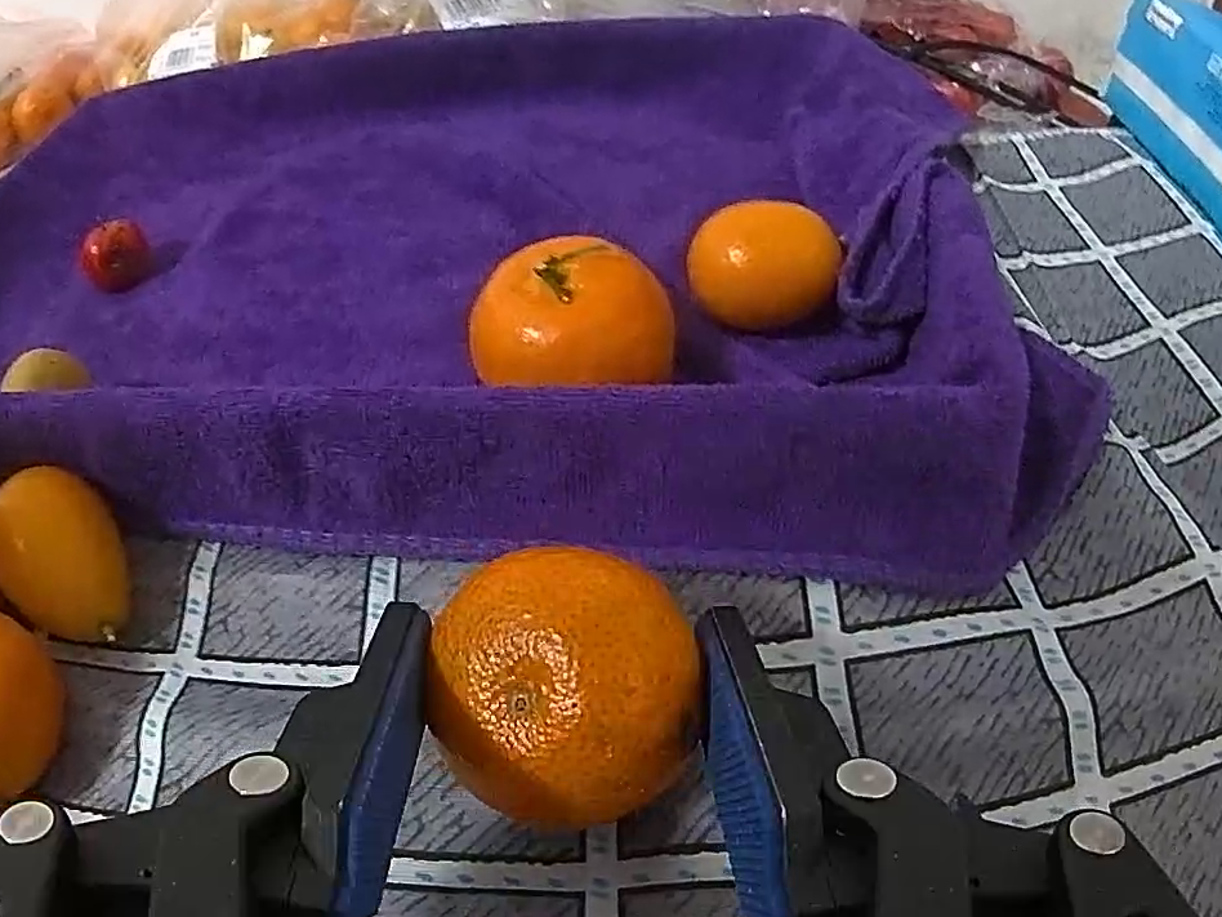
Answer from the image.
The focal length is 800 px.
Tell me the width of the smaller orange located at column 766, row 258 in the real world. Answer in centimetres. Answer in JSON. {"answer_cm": 3.6}
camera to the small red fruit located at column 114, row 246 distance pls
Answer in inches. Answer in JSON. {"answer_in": 8.9}
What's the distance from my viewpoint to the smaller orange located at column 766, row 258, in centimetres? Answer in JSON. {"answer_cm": 17.2}
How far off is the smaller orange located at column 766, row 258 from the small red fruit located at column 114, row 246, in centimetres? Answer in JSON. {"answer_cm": 20.1}
